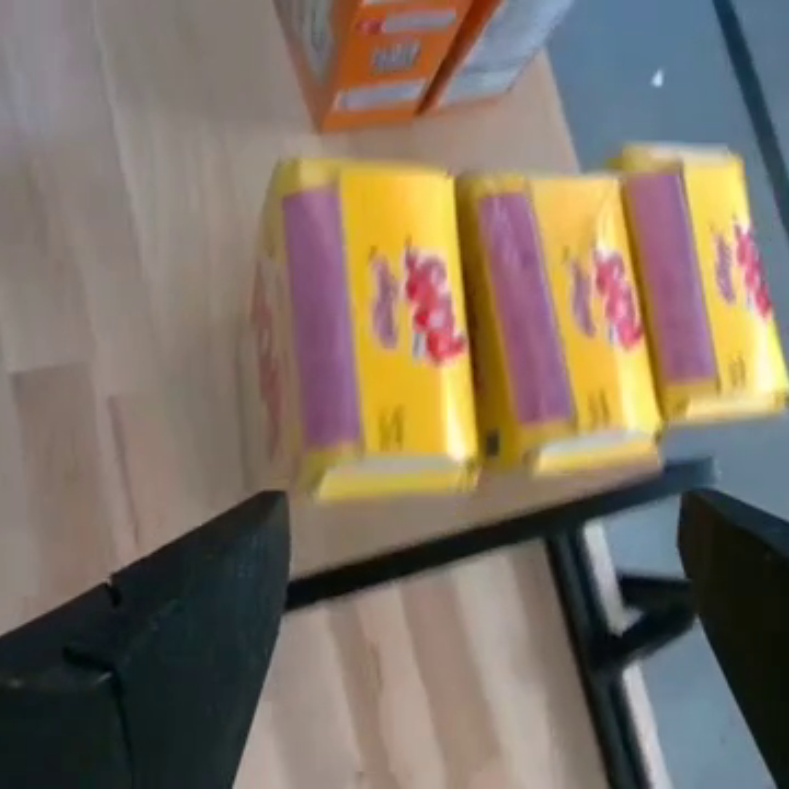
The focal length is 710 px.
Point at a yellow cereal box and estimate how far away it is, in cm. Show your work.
Pixel: (566, 393)
Edges: (547, 179), (574, 467)
Span in the image = √((574 − 547)² + (467 − 179)²) = 289 px
Physical span ≈ 6.8 cm
Distance from the camera = focal length × physical span / span in the image = 710 × 6.8 / 289 = 16.7 cm
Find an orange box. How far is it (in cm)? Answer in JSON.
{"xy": [371, 44], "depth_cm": 23.5}
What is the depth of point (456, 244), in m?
0.16
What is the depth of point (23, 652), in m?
0.06
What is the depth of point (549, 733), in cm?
42.7
